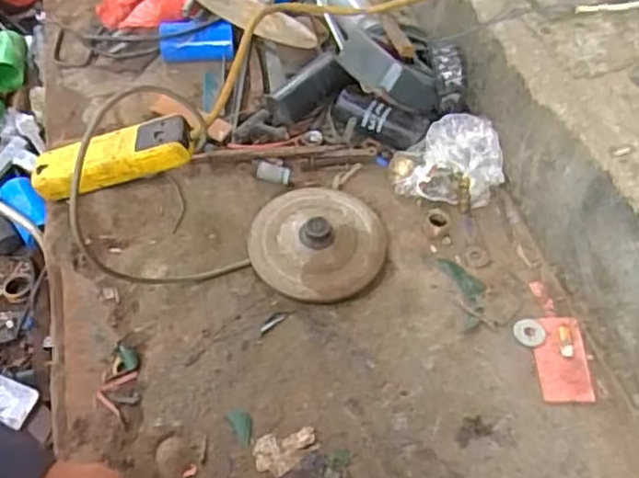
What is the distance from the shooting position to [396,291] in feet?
2.214

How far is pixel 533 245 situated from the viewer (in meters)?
0.708

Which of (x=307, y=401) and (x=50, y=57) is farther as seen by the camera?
(x=50, y=57)

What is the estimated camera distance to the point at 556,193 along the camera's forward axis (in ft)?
2.159

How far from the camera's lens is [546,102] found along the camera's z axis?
2.125 feet

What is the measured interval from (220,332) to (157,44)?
43.4cm

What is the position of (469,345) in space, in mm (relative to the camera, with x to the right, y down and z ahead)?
(148, 105, 641)

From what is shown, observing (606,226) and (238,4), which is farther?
(238,4)

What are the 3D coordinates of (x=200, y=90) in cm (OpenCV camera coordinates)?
(-15.9, -19.8, 86.4)

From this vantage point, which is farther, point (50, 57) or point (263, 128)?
point (50, 57)

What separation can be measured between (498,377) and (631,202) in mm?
200

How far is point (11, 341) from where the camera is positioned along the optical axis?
0.816 m

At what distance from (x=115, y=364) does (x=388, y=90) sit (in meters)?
0.426

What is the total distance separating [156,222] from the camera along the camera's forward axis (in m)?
0.734

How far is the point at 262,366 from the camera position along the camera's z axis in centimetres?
62.9

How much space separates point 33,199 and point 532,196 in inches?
25.76

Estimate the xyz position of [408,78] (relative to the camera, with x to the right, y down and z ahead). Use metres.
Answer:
(0.102, -0.185, 0.746)

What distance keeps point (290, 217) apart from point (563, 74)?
318mm

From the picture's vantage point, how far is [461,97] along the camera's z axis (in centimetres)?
79.0

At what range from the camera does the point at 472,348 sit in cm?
63.8

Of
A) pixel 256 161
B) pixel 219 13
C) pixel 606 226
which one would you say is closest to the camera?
pixel 606 226

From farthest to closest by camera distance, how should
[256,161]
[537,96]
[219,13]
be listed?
[219,13] → [256,161] → [537,96]

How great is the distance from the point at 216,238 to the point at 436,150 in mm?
268
